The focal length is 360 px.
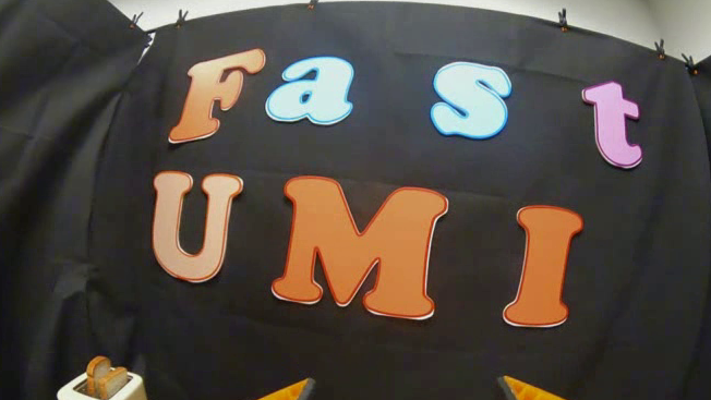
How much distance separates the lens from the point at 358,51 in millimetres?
864

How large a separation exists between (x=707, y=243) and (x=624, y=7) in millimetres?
1298

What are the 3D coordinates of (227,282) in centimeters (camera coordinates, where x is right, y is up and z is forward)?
(-30.6, -21.2, 78.0)

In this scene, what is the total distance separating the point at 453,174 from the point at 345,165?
0.769 feet

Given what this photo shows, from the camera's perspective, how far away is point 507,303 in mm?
641

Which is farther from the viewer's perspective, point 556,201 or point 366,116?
point 366,116

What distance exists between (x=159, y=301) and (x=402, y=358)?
65.5 cm

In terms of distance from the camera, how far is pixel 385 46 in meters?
0.854

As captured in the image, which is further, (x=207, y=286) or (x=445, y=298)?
(x=207, y=286)

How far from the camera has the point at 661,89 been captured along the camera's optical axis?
0.687 meters

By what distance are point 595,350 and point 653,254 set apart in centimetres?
29.0

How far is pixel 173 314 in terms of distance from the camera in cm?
80.7

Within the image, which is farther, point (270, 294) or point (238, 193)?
point (238, 193)

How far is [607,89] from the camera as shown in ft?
2.340

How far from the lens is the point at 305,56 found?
0.893 meters

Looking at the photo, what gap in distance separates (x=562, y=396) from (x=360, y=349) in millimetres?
467

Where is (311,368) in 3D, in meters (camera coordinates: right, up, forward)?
(-0.109, -0.414, 0.693)

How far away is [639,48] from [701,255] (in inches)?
28.47

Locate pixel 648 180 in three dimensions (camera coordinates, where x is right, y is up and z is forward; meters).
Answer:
(0.682, 0.077, 0.639)

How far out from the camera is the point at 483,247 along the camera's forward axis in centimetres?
67.9

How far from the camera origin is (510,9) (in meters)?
1.030
